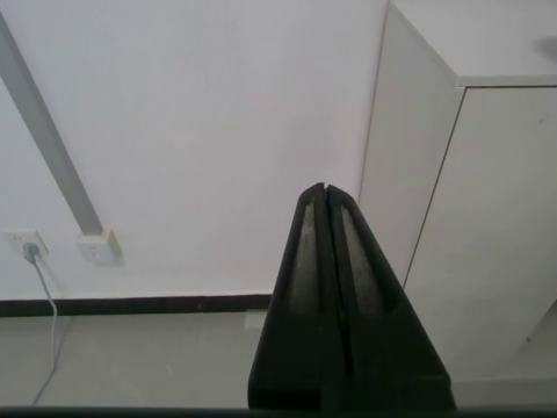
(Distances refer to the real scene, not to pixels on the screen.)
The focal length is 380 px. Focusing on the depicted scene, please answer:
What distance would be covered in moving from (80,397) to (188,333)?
0.239 meters

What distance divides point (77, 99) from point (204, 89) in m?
0.187

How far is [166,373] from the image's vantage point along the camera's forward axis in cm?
82.1

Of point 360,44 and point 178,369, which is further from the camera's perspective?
point 178,369

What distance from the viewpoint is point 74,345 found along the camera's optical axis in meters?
0.875

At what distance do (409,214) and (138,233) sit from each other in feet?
1.760

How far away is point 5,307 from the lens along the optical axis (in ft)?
2.994

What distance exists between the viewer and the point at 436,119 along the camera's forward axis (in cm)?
32.4

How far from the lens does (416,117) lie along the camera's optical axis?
1.235 feet

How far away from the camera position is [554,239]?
402 mm

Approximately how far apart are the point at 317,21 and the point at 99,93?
323mm

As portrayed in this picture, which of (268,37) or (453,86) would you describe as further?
(268,37)

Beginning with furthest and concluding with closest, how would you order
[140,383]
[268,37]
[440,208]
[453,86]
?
[140,383] → [268,37] → [440,208] → [453,86]

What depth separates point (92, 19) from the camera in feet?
1.630

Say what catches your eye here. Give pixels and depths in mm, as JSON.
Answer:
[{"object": "cabinet", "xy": [528, 209], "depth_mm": 366}]

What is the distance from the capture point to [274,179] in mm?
663

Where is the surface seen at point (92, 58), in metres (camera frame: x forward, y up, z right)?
(0.530, 0.203, -0.252)

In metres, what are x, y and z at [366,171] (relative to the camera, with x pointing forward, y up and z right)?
(0.611, 0.060, 0.140)
